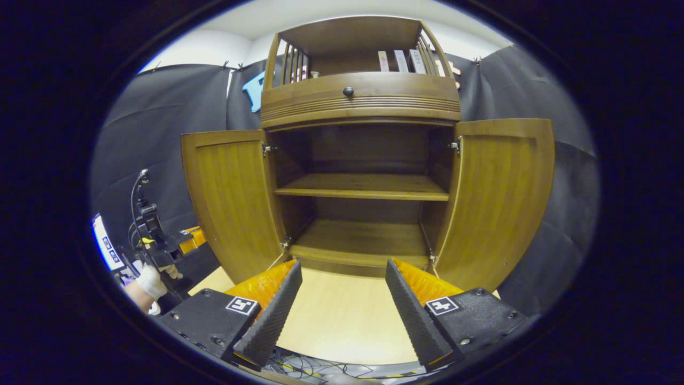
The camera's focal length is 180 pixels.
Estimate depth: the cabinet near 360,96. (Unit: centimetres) 36.2 centimetres
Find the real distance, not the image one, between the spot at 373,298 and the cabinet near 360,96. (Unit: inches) 27.5 inches
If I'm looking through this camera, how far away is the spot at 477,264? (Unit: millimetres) 246 millimetres
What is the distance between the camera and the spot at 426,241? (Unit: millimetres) 635 millimetres
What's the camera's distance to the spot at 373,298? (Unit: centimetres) 48.2 centimetres
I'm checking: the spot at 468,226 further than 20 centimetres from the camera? yes
